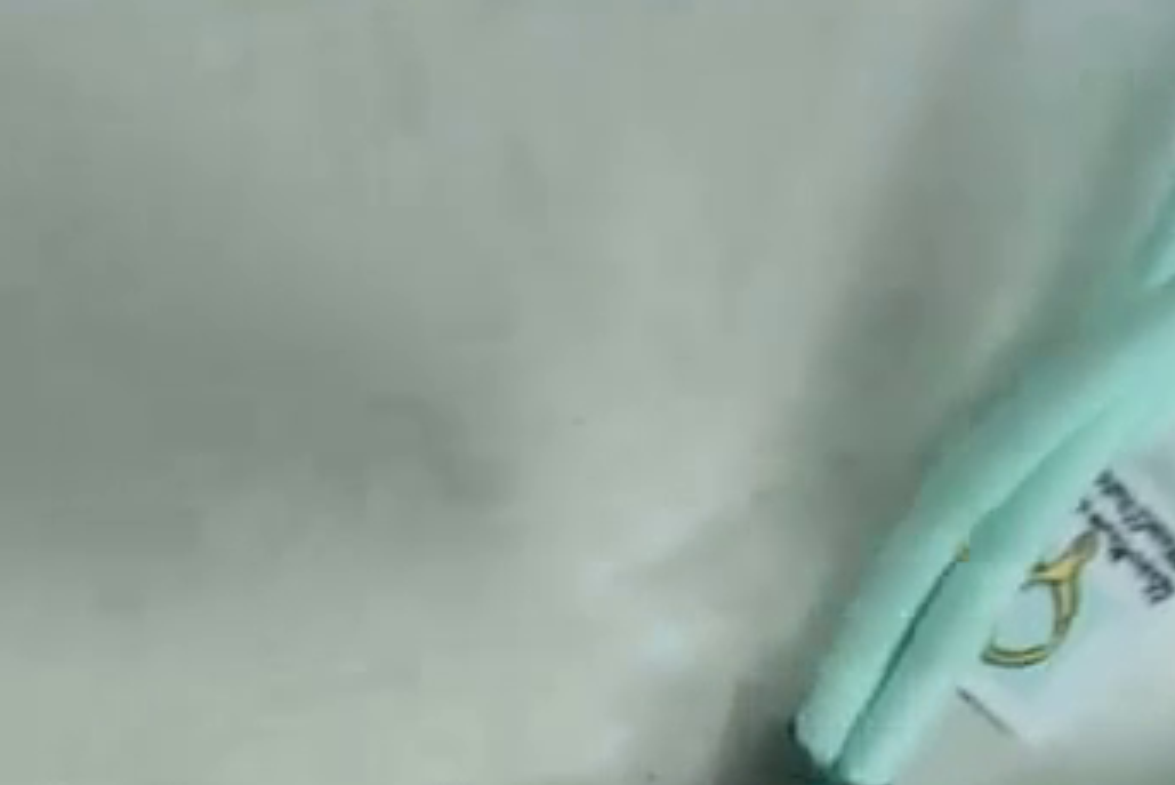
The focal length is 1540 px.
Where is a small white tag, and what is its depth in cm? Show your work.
Location: (1128, 557)
Endpoints: (1004, 722), (1173, 498)
Apparent span = sqrt((1173 - 1004)^2 + (722 - 498)^2) = 281 px
Actual span: about 3.0 cm
Distance = focal length * actual span / apparent span = 1540 * 3.0 / 281 = 16.4 cm
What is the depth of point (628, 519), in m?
0.16
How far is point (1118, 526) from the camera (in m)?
0.17
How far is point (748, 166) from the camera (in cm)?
15.6
